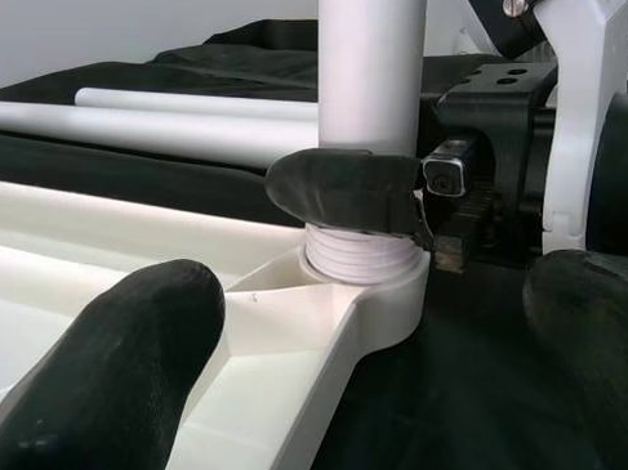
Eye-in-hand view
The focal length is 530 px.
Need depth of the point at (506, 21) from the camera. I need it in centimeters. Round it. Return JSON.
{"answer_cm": 12}
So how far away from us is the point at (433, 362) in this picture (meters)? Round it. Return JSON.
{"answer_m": 0.23}
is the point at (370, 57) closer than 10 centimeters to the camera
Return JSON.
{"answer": false}
